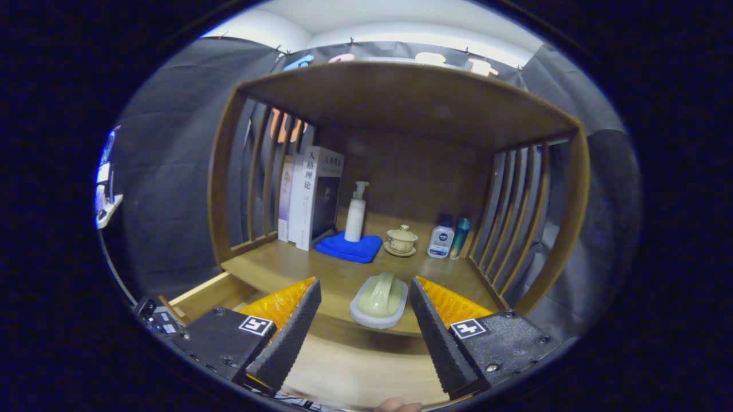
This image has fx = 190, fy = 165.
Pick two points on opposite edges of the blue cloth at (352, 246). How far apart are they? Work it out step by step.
Actual span ≈ 14.6 cm
Edge pixels: (318, 243), (378, 250)
Span in the image = √((378 - 318)² + (250 - 243)²) = 60 px
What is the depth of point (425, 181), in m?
0.487
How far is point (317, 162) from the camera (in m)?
0.372
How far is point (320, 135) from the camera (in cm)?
51.6
